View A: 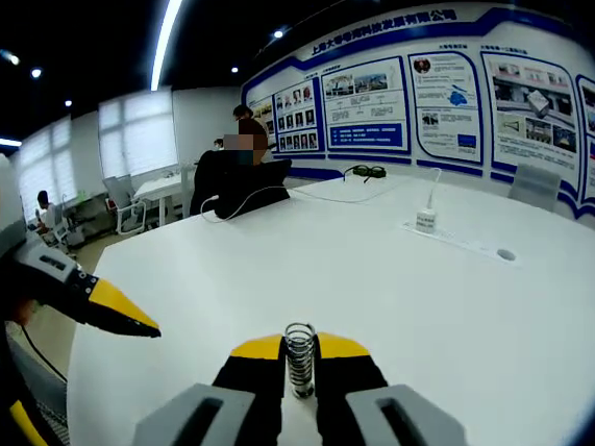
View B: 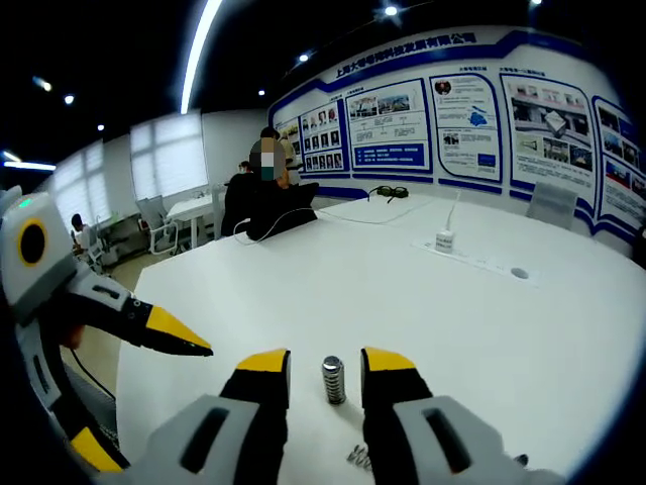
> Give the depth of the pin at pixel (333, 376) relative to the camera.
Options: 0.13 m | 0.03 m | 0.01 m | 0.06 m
0.13 m
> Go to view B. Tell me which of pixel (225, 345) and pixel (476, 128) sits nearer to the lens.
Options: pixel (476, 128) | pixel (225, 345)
pixel (225, 345)
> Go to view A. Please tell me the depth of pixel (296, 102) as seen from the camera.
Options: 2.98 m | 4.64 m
2.98 m
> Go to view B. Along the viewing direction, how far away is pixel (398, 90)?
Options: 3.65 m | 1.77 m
1.77 m
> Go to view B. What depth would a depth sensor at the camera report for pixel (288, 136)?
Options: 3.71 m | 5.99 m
3.71 m
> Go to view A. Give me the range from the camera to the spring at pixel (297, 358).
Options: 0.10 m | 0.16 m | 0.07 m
0.10 m
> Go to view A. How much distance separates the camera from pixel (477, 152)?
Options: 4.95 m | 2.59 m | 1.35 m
1.35 m
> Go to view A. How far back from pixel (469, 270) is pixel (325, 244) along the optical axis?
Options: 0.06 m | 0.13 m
0.13 m
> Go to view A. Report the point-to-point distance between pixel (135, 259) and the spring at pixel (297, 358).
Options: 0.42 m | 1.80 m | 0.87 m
0.42 m
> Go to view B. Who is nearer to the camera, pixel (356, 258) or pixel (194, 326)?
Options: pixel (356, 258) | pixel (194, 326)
pixel (194, 326)
